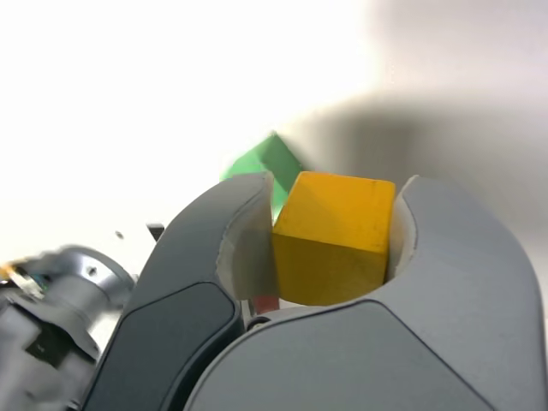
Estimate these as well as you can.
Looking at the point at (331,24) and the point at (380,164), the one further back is the point at (380,164).
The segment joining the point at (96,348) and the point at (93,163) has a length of 20.9 cm.
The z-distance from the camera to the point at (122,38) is 22.0 cm.
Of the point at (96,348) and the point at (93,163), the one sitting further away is the point at (96,348).
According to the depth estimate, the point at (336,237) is 10.2 cm from the camera.
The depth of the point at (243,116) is 23.3 cm.
